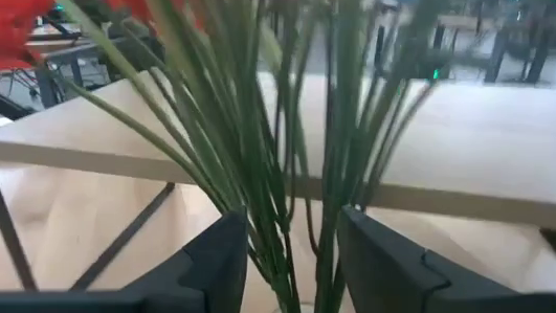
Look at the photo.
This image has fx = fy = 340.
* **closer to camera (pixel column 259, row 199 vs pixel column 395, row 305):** pixel column 395, row 305
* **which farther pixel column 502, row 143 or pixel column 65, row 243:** pixel column 65, row 243
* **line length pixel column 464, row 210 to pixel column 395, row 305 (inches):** 3
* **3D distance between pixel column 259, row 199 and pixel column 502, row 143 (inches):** 6
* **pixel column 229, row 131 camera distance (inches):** 5
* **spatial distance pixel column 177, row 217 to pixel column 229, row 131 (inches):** 10
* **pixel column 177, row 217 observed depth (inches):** 14
